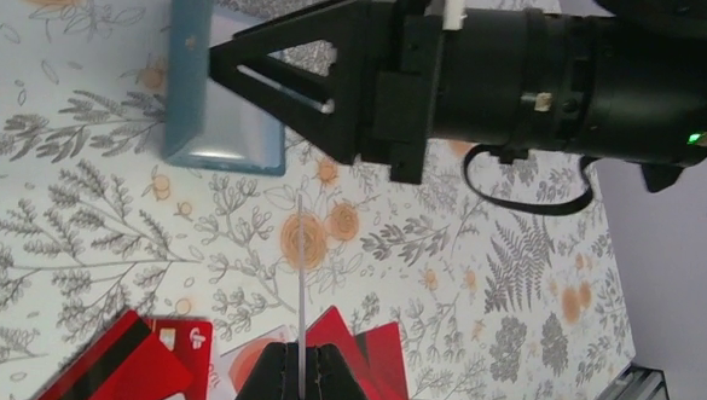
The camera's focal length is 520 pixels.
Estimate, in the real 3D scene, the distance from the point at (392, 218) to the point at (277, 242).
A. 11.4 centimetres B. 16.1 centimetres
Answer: A
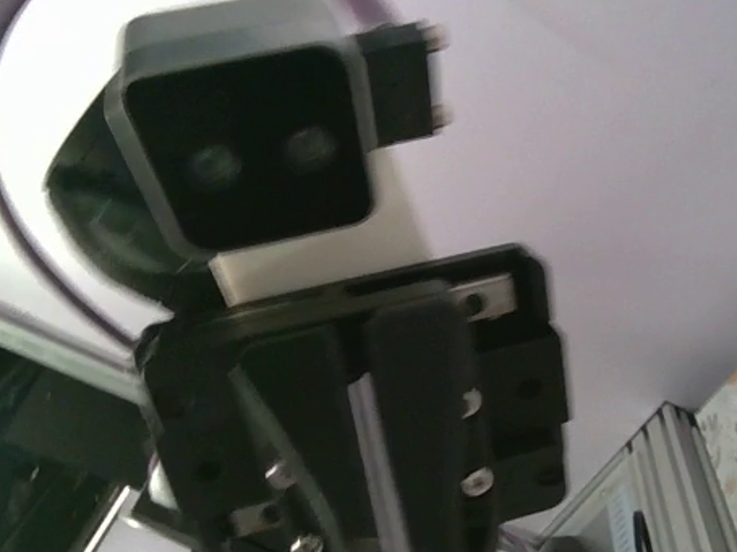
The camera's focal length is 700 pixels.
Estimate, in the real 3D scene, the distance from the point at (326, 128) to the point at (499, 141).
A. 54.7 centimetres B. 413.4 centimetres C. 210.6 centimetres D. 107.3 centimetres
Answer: A
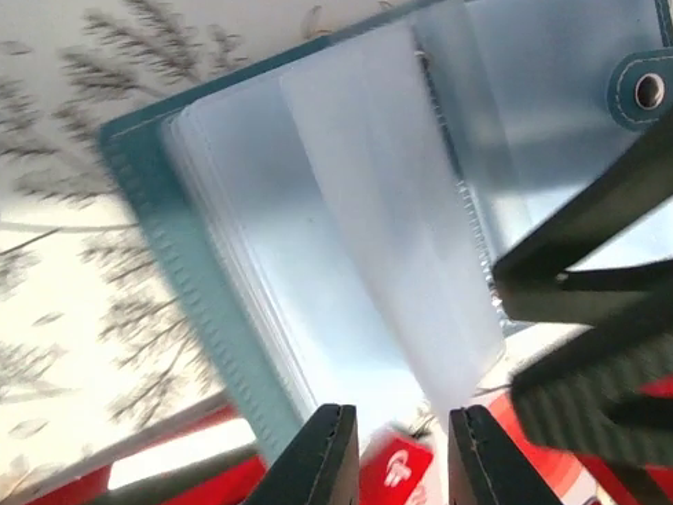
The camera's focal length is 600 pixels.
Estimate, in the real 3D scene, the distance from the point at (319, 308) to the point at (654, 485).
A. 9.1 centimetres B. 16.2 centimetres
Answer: B
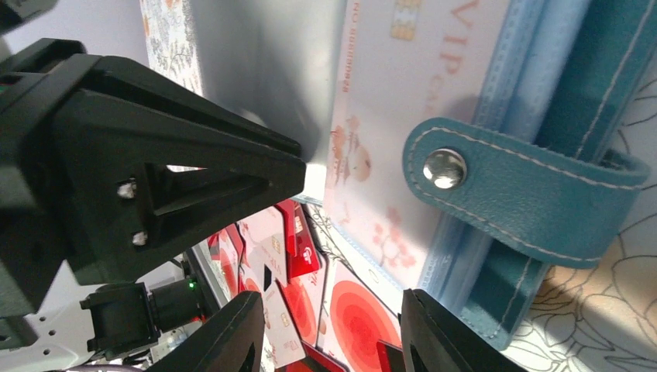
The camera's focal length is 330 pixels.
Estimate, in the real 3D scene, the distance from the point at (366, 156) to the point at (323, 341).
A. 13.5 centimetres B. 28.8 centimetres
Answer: A
